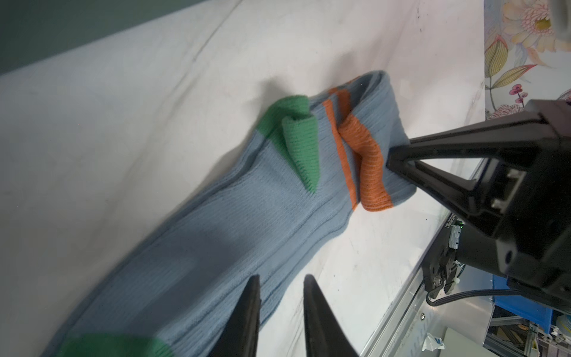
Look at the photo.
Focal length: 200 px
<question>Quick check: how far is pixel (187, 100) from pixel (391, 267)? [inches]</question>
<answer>My estimate is 10.3 in.</answer>
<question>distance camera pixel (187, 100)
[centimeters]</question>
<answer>The depth is 9.7 cm.</answer>
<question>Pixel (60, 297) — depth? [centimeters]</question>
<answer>About 7.9 cm.</answer>
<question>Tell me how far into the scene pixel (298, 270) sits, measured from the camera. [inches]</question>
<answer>Close to 5.8 in.</answer>
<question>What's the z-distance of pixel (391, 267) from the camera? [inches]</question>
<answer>9.3 in.</answer>
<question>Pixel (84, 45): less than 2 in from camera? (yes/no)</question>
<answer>No.</answer>
